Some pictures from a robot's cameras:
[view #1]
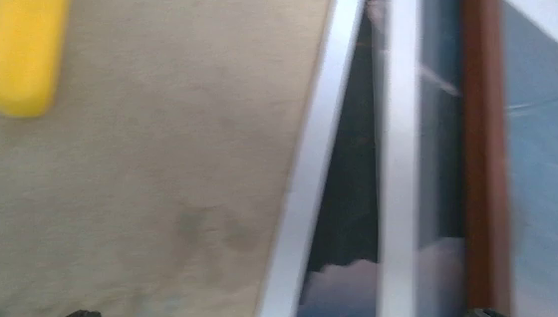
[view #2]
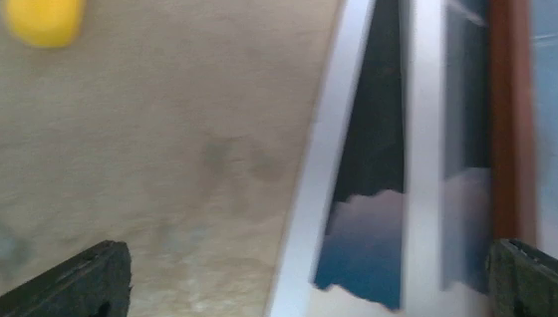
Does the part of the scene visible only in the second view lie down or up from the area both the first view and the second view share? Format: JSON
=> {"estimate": "down"}
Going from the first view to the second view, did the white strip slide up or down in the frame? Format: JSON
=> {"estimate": "up"}
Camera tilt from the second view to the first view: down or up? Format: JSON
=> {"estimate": "up"}
